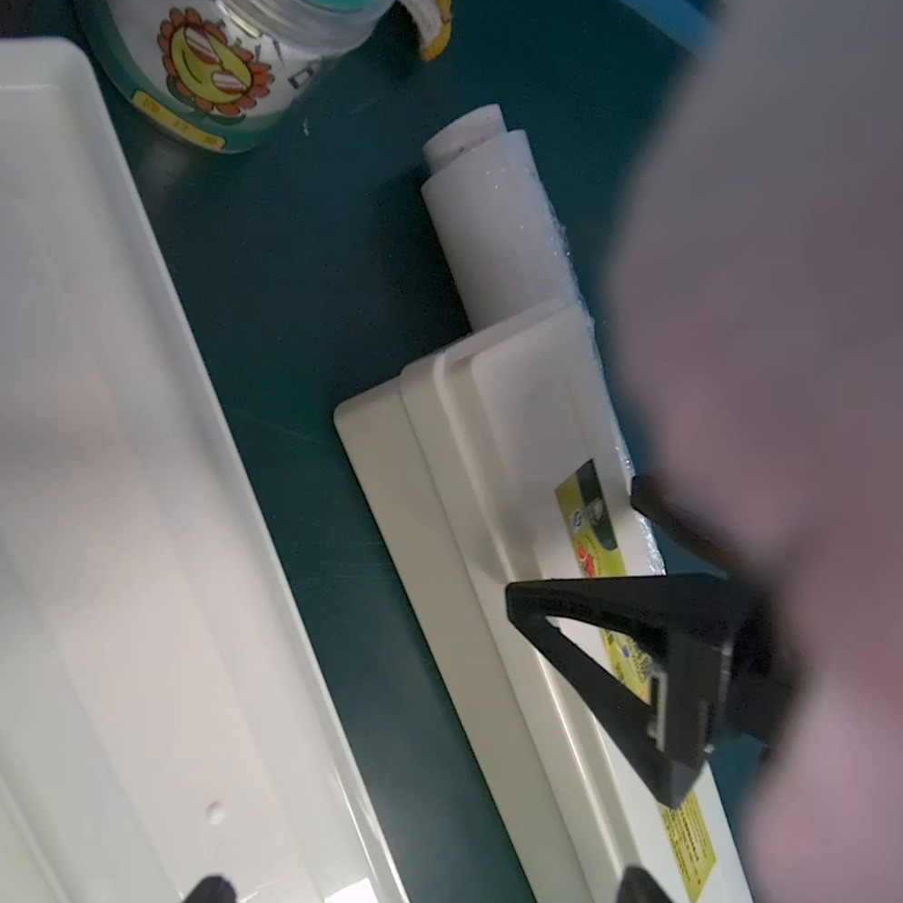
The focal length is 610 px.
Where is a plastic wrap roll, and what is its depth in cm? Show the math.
Position in the image: (493, 219)
Edges: (439, 237), (546, 198)
Size in the image = sqrt((546 - 439)^2 + (237 - 198)^2) = 114 px
Actual size: about 5.1 cm
Distance from the camera = focal length * actual size / size in the image = 610 * 5.1 / 114 = 27.3 cm
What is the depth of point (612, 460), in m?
0.254
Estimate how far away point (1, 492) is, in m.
0.162
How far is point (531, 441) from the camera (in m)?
0.222
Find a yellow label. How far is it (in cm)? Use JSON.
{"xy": [148, 105], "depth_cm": 21.4}
